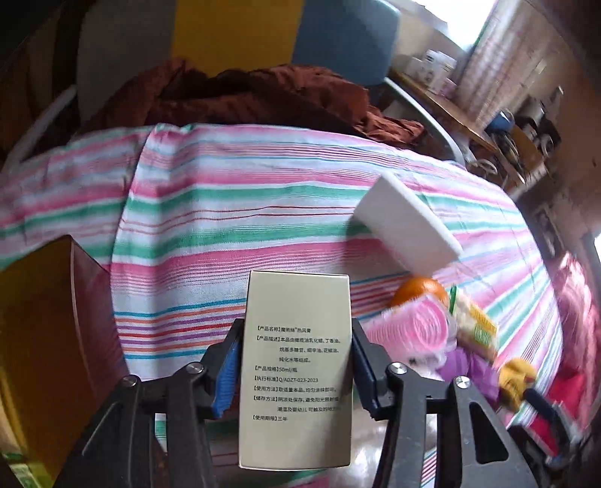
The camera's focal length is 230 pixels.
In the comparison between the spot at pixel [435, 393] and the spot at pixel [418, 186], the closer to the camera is the spot at pixel [435, 393].
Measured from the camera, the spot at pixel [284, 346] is 9.7 cm away.
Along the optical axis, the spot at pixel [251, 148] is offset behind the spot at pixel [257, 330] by 14.0 cm.
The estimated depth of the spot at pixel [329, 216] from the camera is 21.9 cm.
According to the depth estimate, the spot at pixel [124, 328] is 13.0 cm from the camera.
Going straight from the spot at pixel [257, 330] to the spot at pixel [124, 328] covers 11.4 cm.
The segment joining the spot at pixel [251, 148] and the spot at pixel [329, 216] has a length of 12.2 cm.
